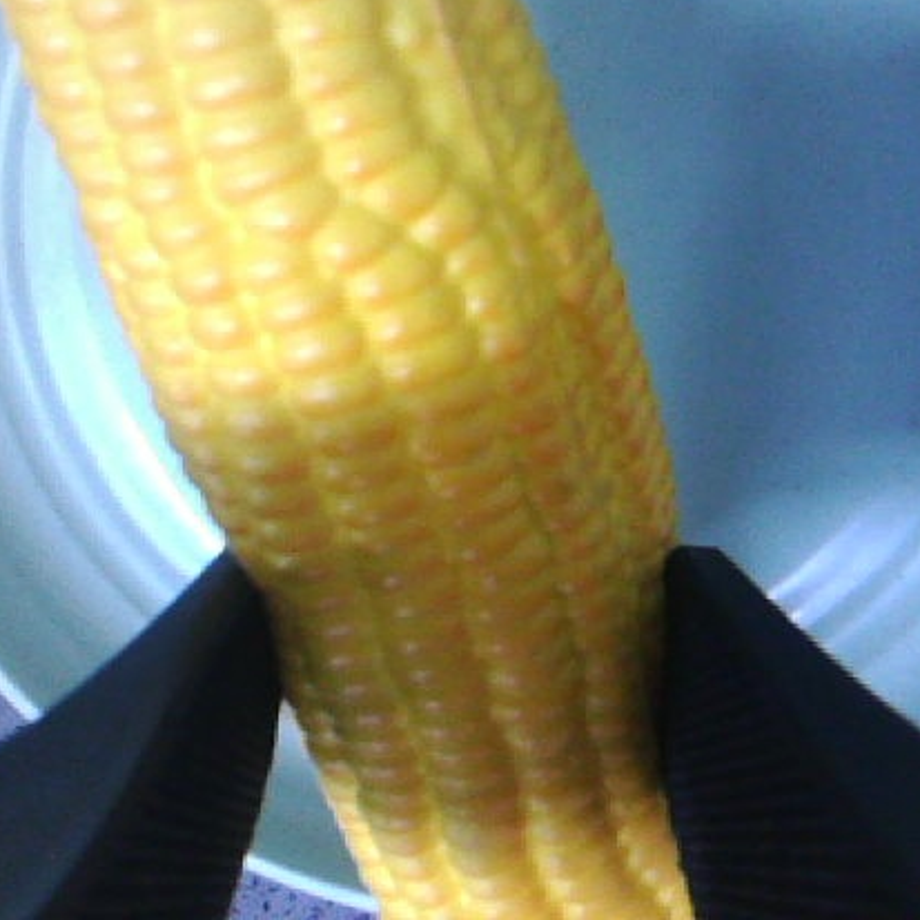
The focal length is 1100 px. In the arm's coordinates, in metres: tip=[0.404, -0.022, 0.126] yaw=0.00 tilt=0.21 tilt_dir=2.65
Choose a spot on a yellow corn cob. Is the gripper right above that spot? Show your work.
Yellow corn cob: at (297, 96)
Going straight down, the gripper lands at: (483, 624)
Error right in the image ≈ -0.011 m
Error up in the image ≈ 0.057 m
Image right, in the arm's axes = (cos(yaw), sin(yaw)) = (cos(0.00), sin(0.00)) = (1.000, 0.000)
Image up, in the arm's axes = (-sin(yaw), cos(yaw)) = (0.000, 1.000)
Move = error right × image right + error up × image up = -0.011 × (1.000, 0.000) + 0.057 × (0.000, 1.000) = (-0.011, 0.057) m
Target = tip + move = (0.404, -0.022) + (-0.011, 0.057) = (0.393, 0.035) m
Distance to move = √((-0.011)² + 0.057²) = 0.058 m
Lined up (within 0.02 m)? 0.058 ≥ 0.02, so no
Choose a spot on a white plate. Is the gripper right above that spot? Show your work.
White plate: at (876, 85)
Going straight down, the gripper lands at: (483, 624)
Error right in the image ≈ 0.043 m
Error up in the image ≈ 0.057 m
Image right, in the arm's axes = (cos(yaw), sin(yaw)) = (cos(0.00), sin(0.00)) = (1.000, 0.000)
Image up, in the arm's axes = (-sin(yaw), cos(yaw)) = (0.000, 1.000)
Move = error right × image right + error up × image up = 0.043 × (1.000, 0.000) + 0.057 × (0.000, 1.000) = (0.043, 0.057) m
Target = tip + move = (0.404, -0.022) + (0.043, 0.057) = (0.447, 0.035) m
Distance to move = √(0.043² + 0.057²) = 0.071 m
Lined up (within 0.02 m)? 0.071 ≥ 0.02, so no
